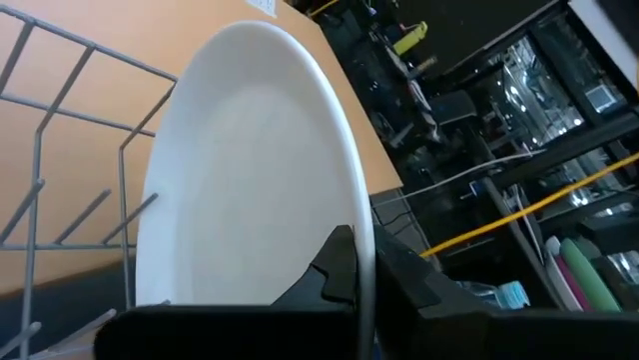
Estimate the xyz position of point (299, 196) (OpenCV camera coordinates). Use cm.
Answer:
(-1.0, 0.5, 13.8)

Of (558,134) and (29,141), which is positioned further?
(558,134)

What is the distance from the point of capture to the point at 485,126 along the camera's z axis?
113.23 inches

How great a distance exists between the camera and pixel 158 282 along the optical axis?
0.194 metres

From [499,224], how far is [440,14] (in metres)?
2.198

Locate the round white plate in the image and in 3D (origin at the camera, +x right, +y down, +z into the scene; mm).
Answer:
(250, 171), at (-37, -6, 165)

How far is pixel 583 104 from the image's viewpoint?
2427mm

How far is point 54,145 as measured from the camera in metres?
0.322

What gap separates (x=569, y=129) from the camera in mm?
2551

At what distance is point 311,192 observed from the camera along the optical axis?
131mm

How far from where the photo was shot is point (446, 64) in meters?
2.560

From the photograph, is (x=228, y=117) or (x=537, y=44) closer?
(x=228, y=117)

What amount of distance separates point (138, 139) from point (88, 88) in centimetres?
7.9

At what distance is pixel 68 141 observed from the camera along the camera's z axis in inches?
13.14

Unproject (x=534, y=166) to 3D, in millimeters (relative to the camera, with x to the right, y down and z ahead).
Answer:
(512, -41, 773)

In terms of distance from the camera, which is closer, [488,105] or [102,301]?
[102,301]

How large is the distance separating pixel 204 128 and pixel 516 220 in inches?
32.57

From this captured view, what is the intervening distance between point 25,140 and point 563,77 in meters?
3.163
